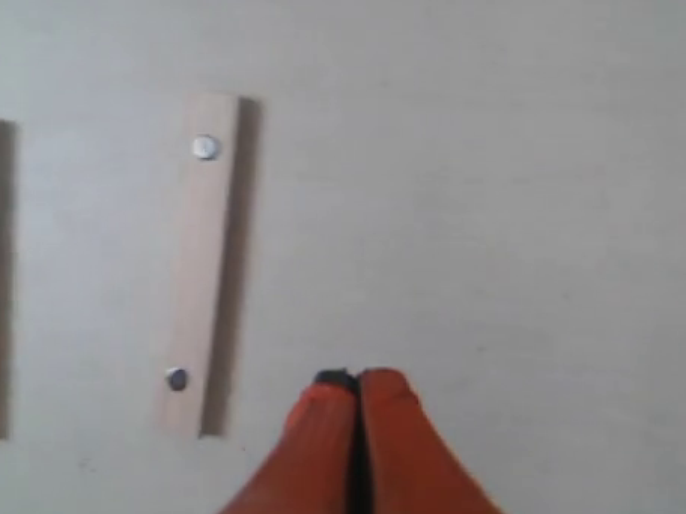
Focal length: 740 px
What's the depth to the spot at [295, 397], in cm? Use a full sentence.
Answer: The depth of the spot at [295, 397] is 23.7 cm.
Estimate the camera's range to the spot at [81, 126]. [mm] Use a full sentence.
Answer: The distance from the camera to the spot at [81, 126] is 250 mm.
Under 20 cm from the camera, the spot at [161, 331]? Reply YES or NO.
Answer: NO
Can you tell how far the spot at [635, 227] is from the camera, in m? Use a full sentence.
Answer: The spot at [635, 227] has a depth from the camera of 0.210 m.
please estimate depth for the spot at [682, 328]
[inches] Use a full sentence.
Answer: Measured from the camera, the spot at [682, 328] is 8.2 in away.
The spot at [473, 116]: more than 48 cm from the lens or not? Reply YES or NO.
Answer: NO
